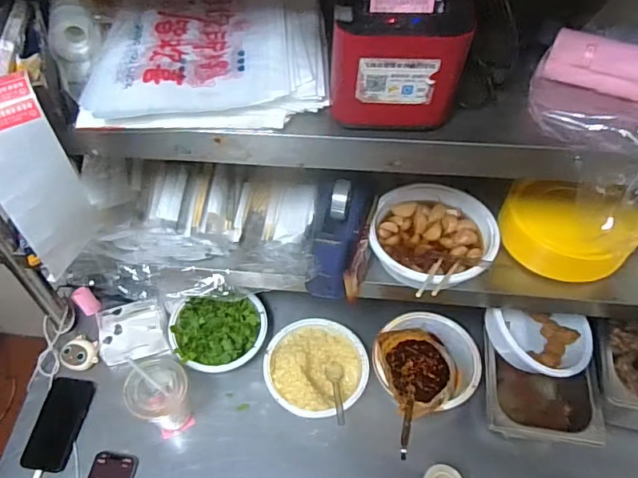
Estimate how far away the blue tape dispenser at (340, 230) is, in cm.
68.0
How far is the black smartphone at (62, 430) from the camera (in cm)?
84.9
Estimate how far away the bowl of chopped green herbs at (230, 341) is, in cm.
89.5
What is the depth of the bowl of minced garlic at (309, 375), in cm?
84.4
